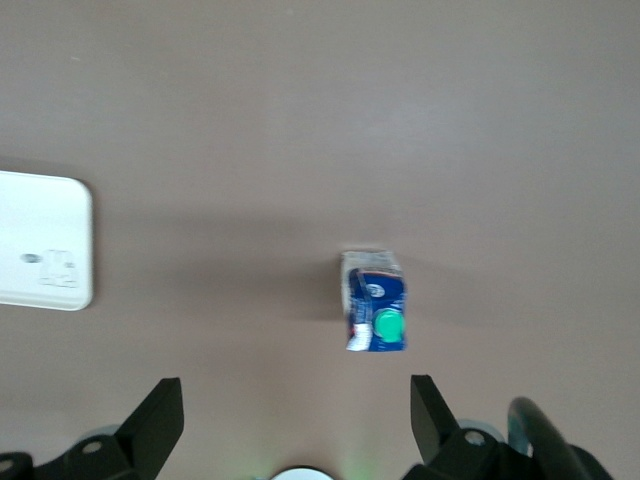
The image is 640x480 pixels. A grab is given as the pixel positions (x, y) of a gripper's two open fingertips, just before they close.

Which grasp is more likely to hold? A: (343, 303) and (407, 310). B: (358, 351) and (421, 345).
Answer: A

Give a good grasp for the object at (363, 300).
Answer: [[342, 308], [409, 308]]

